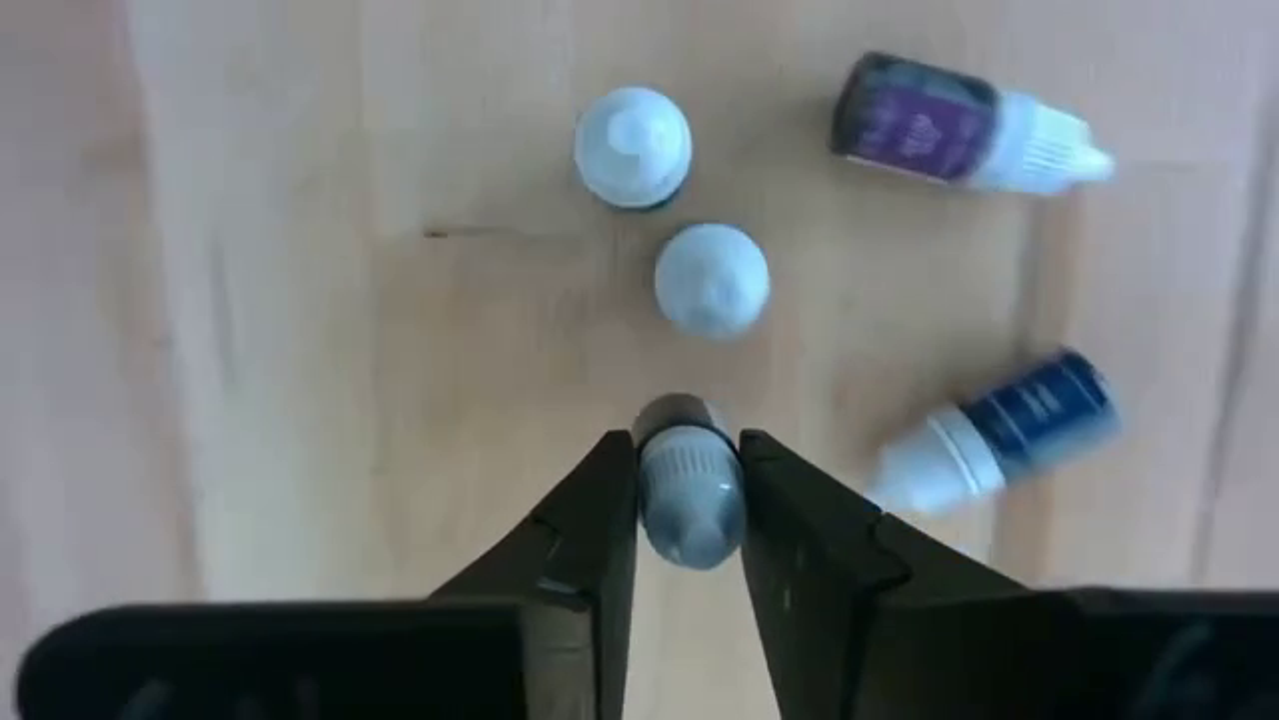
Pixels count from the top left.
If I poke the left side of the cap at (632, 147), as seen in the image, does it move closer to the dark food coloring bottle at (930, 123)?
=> Yes.
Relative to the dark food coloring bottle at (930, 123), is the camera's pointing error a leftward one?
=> Yes.
